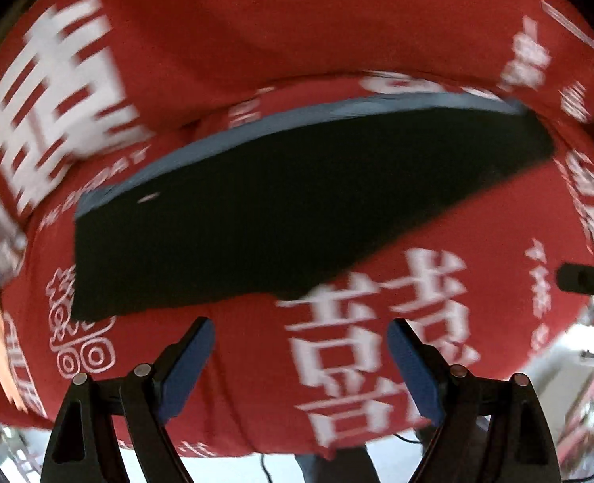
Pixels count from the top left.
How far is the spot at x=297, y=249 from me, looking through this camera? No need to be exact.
About 24 centimetres.
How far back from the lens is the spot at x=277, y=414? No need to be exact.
About 22 centimetres.
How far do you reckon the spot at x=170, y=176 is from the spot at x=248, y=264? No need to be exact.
About 15 centimetres.
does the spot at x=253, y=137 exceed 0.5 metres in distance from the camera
No.
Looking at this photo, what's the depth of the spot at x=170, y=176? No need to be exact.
About 26 centimetres.
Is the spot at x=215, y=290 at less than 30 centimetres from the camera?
Yes.
